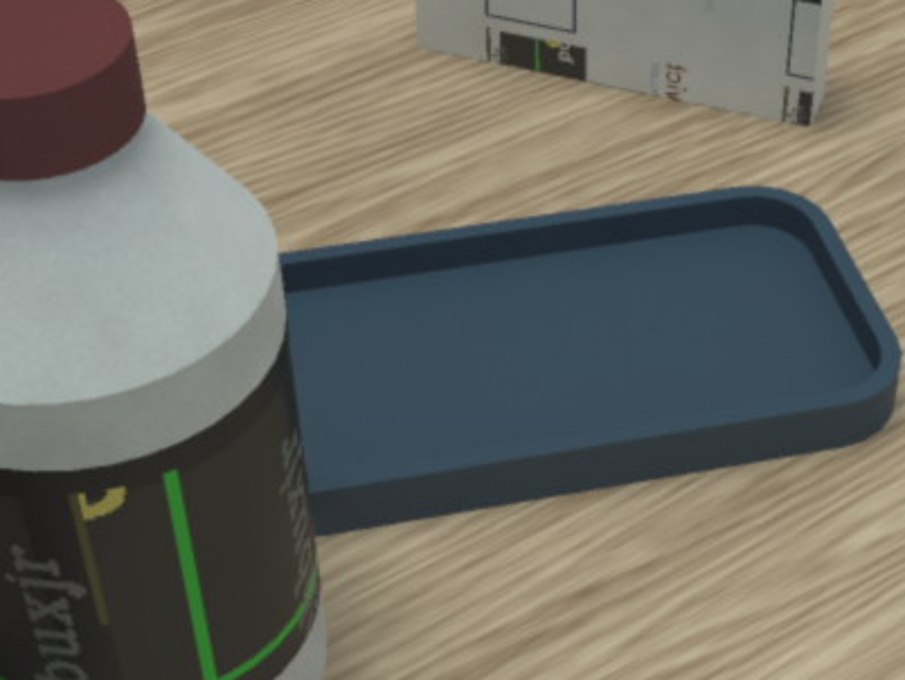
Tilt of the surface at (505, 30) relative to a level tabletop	90°
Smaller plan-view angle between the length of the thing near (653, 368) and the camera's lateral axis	11°
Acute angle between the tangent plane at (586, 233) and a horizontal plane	89°
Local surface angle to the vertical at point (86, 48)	90°
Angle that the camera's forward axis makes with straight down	49°
